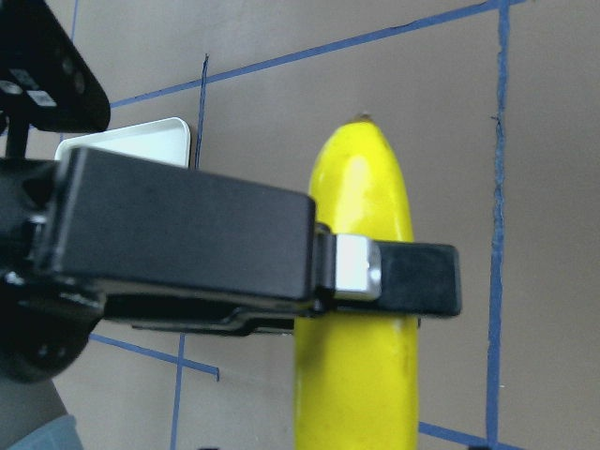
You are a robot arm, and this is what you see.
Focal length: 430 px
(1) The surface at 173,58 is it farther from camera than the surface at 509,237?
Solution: Yes.
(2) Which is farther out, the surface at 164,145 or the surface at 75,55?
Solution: The surface at 164,145.
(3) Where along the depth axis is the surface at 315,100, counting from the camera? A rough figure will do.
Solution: 510 mm.
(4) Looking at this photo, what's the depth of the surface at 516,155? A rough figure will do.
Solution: 380 mm.
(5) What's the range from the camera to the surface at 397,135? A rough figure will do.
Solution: 447 mm.
